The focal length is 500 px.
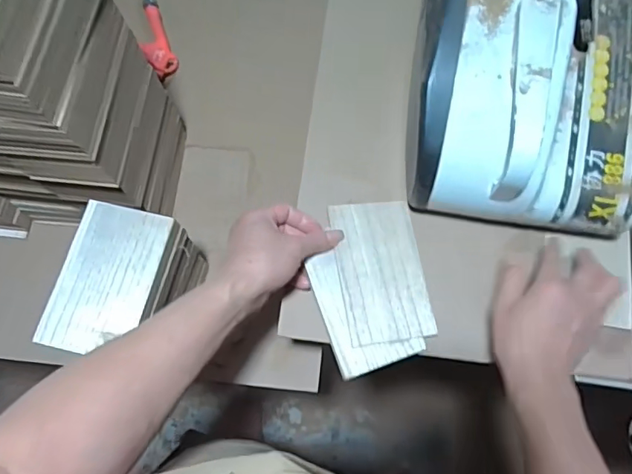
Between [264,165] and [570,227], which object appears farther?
[264,165]

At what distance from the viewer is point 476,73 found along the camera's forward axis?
0.482 meters

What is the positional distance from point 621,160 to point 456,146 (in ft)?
0.574

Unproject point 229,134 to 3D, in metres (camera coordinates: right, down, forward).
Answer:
(-0.135, -0.159, 0.786)

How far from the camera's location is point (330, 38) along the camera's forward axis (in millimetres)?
667

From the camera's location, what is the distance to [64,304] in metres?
0.529

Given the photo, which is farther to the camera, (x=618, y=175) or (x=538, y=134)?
(x=618, y=175)

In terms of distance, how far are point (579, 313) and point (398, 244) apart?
0.643ft

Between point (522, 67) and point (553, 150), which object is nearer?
point (522, 67)

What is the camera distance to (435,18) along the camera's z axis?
49.3 centimetres

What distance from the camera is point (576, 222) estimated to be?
0.531m

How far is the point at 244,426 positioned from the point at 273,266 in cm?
93.3

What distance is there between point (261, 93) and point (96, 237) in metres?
0.359

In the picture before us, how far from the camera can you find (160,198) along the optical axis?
69.1cm

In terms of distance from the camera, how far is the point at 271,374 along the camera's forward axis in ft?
2.164

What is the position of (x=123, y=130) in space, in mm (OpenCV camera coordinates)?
(-213, -118, 561)

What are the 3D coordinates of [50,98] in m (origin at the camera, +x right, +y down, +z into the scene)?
(-0.224, -0.117, 0.431)

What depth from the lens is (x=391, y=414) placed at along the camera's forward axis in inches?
51.36

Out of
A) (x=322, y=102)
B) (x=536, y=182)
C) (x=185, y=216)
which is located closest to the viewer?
(x=536, y=182)

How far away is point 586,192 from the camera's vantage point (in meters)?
0.509

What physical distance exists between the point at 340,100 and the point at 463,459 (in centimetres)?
95.8

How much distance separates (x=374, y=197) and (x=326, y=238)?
9.9 cm

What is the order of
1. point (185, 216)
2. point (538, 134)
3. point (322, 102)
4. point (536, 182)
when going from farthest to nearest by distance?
point (185, 216) > point (322, 102) > point (536, 182) > point (538, 134)
